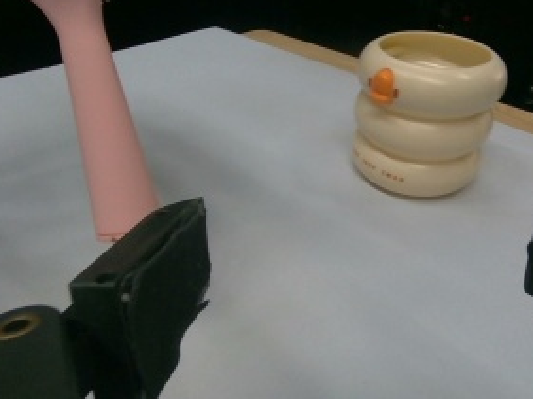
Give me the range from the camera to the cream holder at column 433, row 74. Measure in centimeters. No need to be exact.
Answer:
25 cm
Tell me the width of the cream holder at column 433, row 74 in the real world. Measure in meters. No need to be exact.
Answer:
0.10 m
